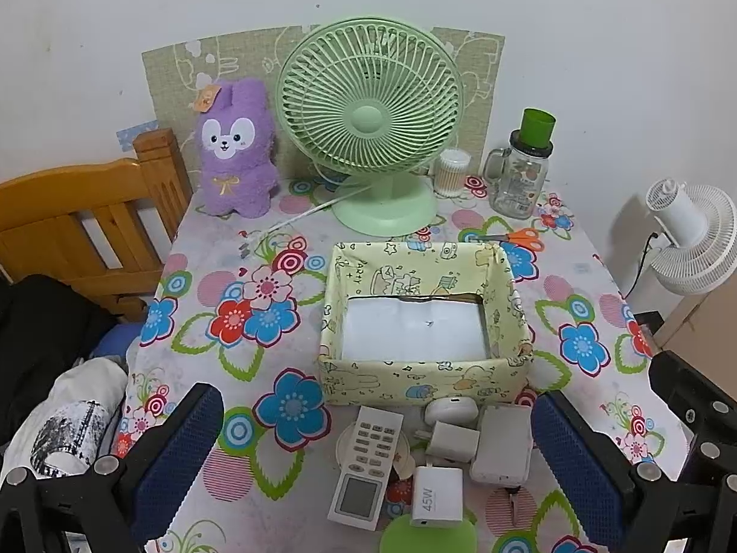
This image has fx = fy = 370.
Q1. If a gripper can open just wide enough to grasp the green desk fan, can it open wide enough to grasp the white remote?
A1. yes

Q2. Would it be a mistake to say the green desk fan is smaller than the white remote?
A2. yes

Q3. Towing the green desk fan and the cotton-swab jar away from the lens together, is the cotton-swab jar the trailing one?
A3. no

